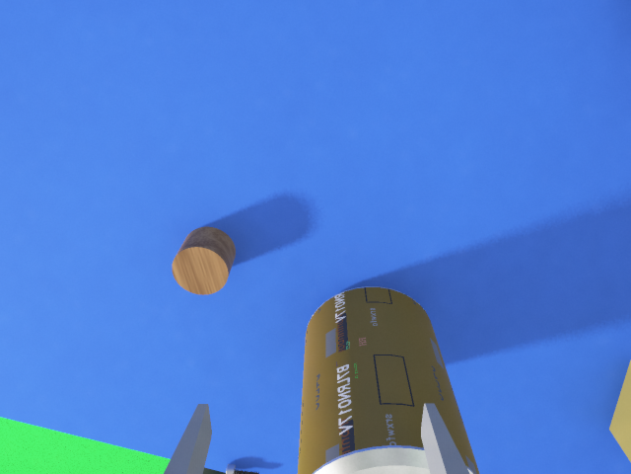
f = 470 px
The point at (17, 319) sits 10.8 inches from the camera.
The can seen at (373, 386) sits 7.5 inches from the camera.
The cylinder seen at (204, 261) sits 9.0 inches from the camera.
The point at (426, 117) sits 8.5 inches from the camera.
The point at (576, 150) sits 8.7 inches from the camera.
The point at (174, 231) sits 9.7 inches from the camera.
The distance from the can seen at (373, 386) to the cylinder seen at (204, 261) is 3.9 inches.
